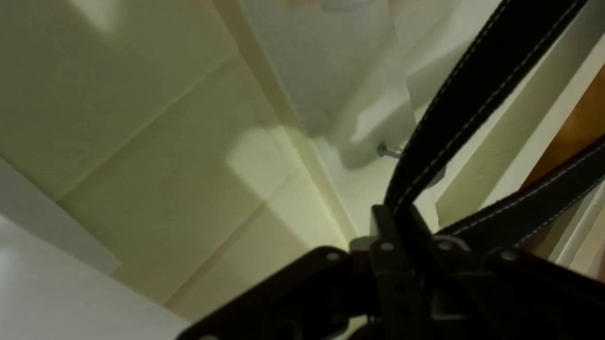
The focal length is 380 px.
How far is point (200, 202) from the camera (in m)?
0.211
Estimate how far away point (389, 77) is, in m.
0.250
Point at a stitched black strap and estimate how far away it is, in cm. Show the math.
Location: (527, 22)
Edges: (450, 74), (493, 110)
Apparent size = sqrt((493 - 450)^2 + (110 - 74)^2) = 56 px
Real size ≈ 2.1 cm
Distance = focal length * real size / apparent size = 380 * 2.1 / 56 = 14.2 cm
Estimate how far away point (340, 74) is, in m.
0.218
